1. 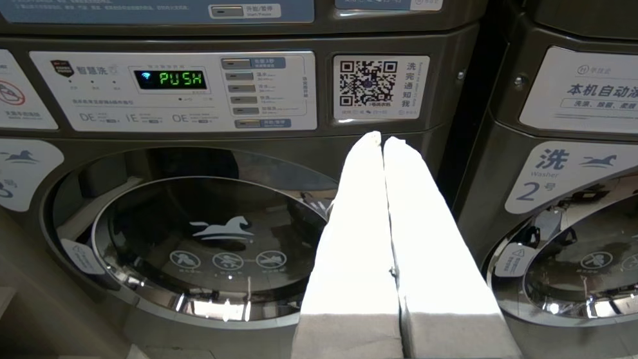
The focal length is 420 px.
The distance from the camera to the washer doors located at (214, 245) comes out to 728 millimeters.
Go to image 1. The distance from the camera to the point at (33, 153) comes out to 552 millimeters.
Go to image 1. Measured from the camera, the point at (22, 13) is 402 millimeters away.
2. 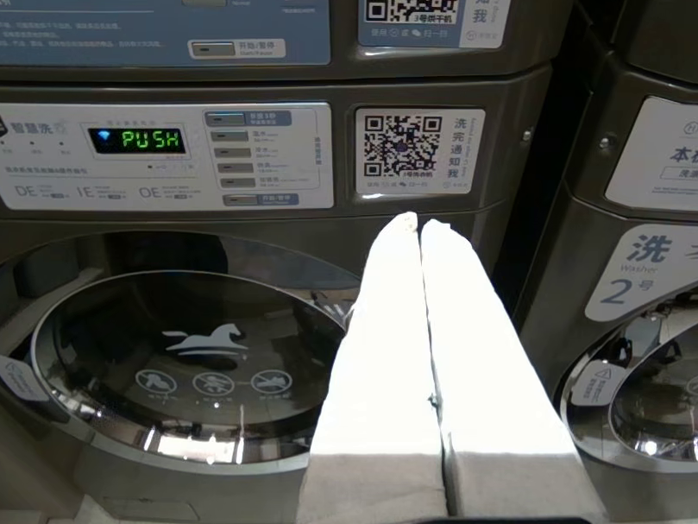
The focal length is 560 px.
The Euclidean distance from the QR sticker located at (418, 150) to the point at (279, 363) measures 366 millimeters.
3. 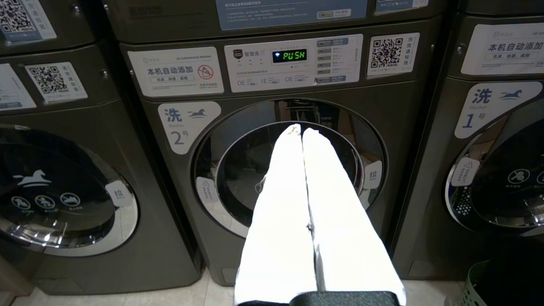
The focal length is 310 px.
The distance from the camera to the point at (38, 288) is 1314 millimeters.
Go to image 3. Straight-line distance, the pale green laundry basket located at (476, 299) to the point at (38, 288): 1662 millimeters.
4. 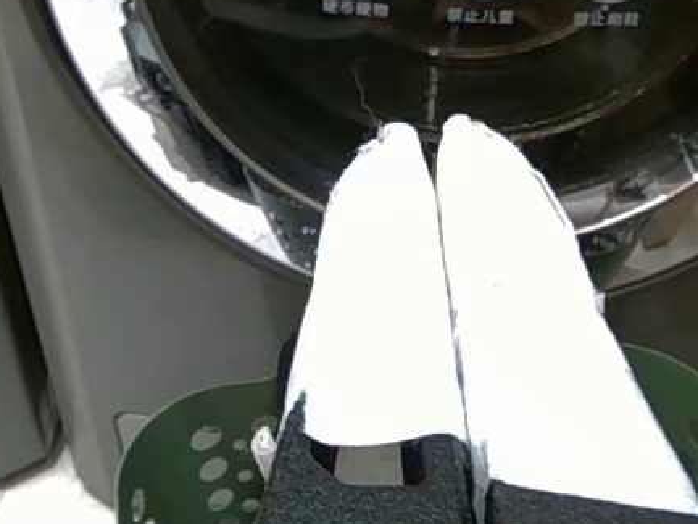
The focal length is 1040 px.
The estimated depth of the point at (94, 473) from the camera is 952 millimeters.
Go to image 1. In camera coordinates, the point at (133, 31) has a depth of 410 millimeters.
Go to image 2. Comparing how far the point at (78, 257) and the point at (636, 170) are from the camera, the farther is the point at (78, 257).
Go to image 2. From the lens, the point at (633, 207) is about 504 millimeters away.
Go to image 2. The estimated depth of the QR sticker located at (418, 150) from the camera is 467 millimeters.
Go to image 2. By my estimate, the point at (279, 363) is 720 millimeters from the camera.
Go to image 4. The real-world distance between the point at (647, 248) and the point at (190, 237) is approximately 315 millimeters.
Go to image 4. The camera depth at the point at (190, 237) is 744 millimeters.
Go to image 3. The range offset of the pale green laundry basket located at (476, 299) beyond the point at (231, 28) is 259 millimeters.
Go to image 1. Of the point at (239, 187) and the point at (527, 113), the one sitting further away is the point at (239, 187).
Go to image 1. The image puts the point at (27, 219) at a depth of 683 millimeters.
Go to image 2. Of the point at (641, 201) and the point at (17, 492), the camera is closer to the point at (641, 201).
